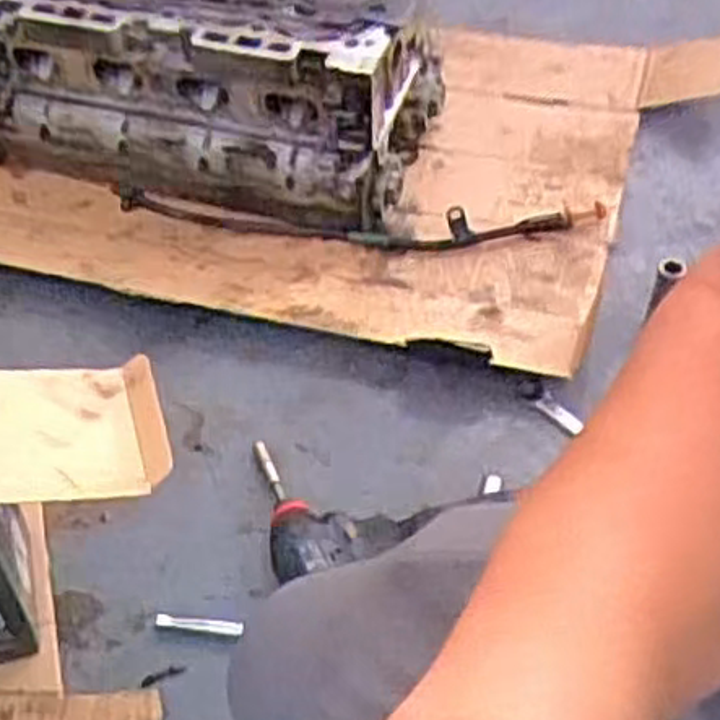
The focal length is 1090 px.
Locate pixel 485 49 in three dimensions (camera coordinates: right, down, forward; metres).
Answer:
(0.143, -0.359, 1.308)

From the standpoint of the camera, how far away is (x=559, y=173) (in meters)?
1.196

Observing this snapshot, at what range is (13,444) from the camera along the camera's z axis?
68.6 centimetres

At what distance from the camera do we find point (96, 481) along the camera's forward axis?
692mm

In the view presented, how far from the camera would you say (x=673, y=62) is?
124.6 centimetres

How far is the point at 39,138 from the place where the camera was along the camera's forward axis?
3.912 ft

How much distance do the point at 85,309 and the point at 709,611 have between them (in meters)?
0.805

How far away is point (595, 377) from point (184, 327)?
37.8 centimetres

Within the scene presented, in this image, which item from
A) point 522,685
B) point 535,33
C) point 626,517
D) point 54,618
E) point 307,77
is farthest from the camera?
point 535,33

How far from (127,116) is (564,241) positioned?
46.8cm

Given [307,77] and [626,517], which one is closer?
[626,517]

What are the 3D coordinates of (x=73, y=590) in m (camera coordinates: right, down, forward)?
(-0.230, 0.186, 0.850)

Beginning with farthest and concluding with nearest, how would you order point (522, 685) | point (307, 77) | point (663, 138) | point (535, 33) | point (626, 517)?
1. point (535, 33)
2. point (663, 138)
3. point (307, 77)
4. point (626, 517)
5. point (522, 685)

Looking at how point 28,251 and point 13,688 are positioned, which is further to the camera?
point 28,251

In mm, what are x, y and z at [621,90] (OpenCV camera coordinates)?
(282, -291, 1232)

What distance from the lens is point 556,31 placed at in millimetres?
1386

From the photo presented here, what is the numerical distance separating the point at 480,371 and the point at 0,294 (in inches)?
18.23

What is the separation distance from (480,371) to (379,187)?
0.248 metres

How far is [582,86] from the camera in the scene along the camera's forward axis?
1246 mm

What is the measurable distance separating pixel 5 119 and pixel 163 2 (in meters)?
0.238

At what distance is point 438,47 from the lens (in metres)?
1.237

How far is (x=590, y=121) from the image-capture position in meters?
1.225
